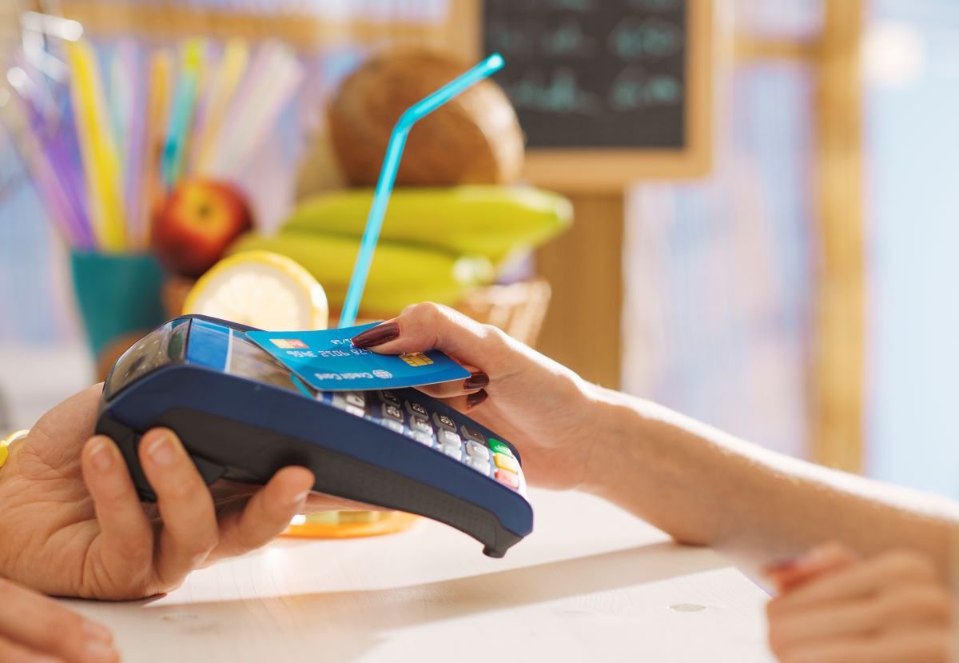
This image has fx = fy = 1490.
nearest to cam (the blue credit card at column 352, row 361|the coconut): The blue credit card
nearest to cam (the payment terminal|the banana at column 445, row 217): The payment terminal
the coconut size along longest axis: 13 cm
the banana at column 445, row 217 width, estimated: 4 cm
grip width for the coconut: 9 cm
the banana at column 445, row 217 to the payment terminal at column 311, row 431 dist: 42 cm
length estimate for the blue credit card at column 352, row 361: 8 cm
